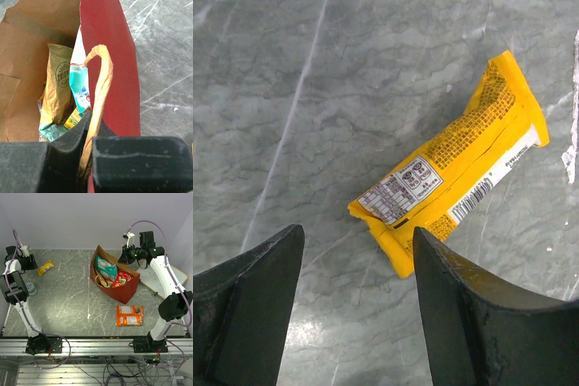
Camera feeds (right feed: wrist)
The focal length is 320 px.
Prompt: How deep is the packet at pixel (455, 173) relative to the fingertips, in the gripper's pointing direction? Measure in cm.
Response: 3.8

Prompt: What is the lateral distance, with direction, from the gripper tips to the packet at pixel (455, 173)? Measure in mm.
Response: right by 45

